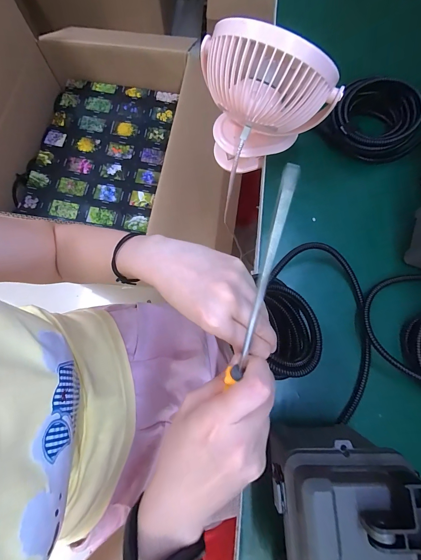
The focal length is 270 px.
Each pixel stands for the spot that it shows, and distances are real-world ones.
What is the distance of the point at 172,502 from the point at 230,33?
0.408 metres

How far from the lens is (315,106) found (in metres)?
0.306

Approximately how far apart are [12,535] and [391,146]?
0.538 metres

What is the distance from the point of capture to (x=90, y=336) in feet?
1.246

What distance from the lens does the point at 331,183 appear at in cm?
38.9

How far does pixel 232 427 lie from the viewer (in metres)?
0.190

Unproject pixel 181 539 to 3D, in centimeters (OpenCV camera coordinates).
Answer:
(-2.3, 19.0, 21.3)

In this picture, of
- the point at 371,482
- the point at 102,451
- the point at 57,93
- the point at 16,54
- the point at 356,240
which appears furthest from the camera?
the point at 57,93

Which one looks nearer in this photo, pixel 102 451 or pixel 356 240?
pixel 102 451

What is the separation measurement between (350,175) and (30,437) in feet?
1.528

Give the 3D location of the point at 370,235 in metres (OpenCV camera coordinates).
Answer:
(0.213, -0.064, 0.379)

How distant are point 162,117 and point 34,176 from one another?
400mm

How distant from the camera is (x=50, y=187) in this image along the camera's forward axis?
69.3cm

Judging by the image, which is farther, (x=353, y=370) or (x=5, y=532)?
(x=353, y=370)

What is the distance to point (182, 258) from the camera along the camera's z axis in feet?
0.769

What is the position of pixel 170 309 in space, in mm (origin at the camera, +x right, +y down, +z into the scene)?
(-71, 47, 466)

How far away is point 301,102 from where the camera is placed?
290 mm

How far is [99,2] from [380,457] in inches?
69.71

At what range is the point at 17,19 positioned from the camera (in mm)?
622

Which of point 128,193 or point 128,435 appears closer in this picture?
point 128,435

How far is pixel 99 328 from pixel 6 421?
0.724 feet

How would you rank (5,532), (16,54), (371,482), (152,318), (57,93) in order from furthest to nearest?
(57,93)
(16,54)
(152,318)
(371,482)
(5,532)

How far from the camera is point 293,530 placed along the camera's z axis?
218 millimetres
